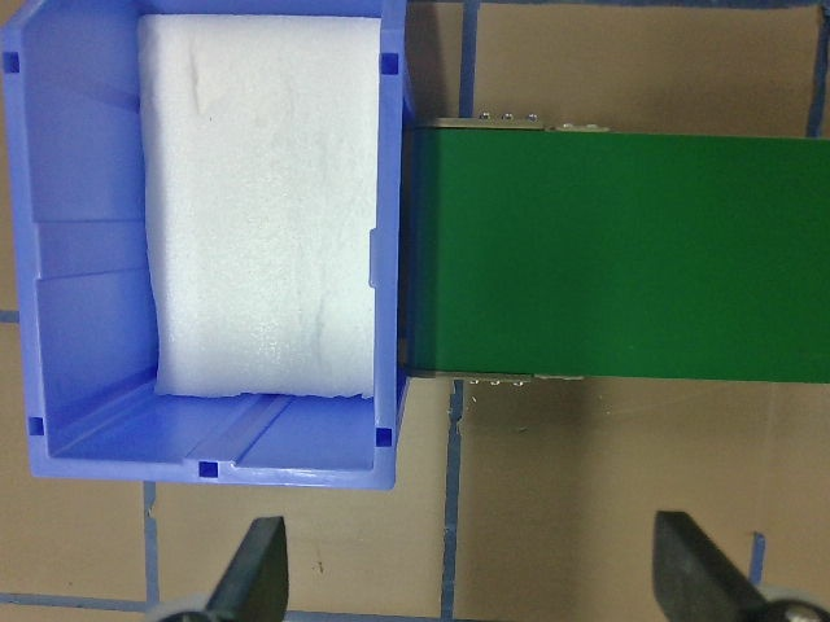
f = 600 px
the foam vertical misalignment, end effector frame	17.0 cm up
the foam side relative to gripper (left/right)	left
lens-to-foam distance	39.6 cm
